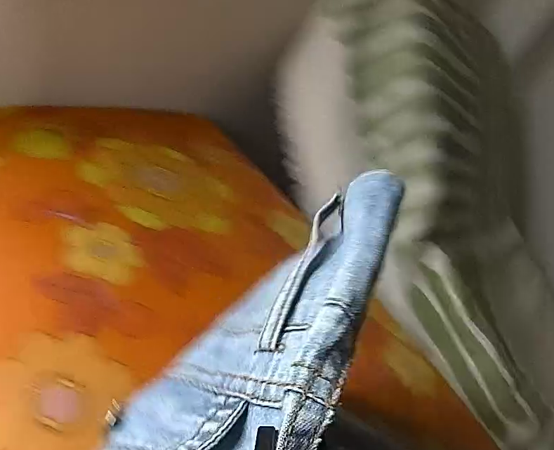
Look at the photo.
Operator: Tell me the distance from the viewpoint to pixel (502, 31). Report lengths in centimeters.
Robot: 84.7 cm
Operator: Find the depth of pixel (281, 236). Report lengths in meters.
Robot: 0.481 m
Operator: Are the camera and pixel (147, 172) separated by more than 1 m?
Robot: no
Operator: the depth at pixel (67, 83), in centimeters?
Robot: 50.6 cm
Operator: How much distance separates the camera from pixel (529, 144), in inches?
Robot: 38.3 in
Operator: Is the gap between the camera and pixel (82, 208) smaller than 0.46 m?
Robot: yes
